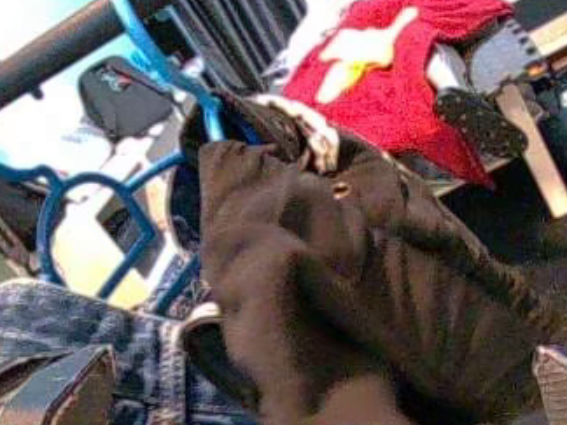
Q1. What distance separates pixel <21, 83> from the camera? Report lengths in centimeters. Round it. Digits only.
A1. 38

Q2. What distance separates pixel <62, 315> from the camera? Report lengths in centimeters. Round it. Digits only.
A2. 31

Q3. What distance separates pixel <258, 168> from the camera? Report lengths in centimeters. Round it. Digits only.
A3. 29

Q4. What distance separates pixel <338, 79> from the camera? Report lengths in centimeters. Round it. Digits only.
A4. 151

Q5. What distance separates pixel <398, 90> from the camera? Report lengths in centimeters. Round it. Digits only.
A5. 141

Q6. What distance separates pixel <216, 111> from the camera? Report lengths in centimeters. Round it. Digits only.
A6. 34

